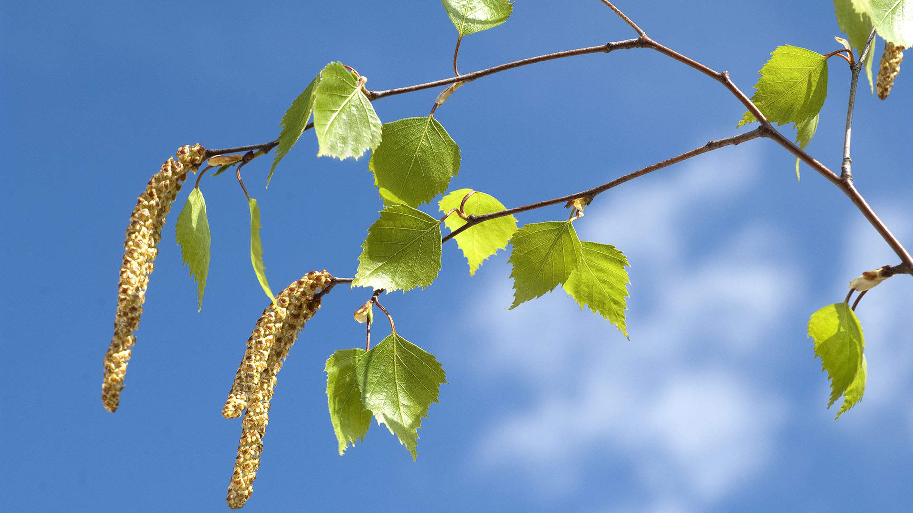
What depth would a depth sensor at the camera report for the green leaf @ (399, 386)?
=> about 8 inches
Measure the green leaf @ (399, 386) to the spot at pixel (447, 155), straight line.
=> about 2 inches
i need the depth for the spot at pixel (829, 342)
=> about 7 inches
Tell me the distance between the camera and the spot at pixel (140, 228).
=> about 7 inches
